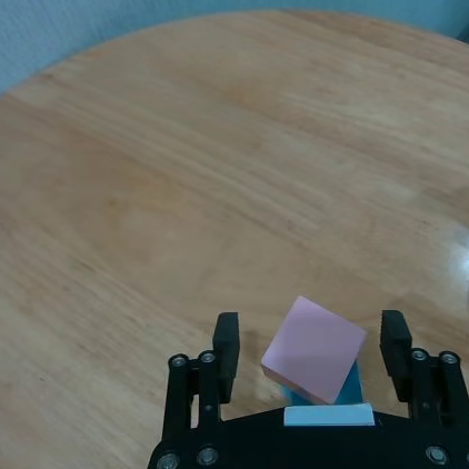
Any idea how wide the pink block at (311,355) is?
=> About 2.9 cm
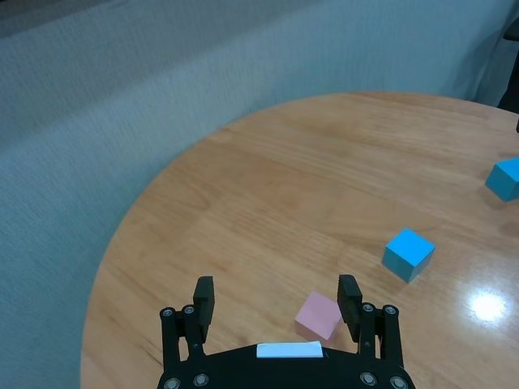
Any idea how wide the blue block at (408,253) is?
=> About 3.6 cm
